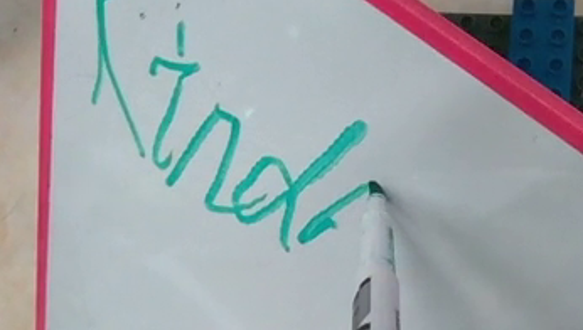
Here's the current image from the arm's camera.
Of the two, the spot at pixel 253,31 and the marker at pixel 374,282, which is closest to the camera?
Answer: marker at pixel 374,282
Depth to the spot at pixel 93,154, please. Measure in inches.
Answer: 10.5
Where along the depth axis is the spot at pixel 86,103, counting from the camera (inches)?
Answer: 10.2
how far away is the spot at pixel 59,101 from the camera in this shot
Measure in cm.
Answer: 26.7
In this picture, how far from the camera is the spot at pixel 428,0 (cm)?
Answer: 42.4
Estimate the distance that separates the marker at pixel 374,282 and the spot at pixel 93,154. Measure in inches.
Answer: 5.7
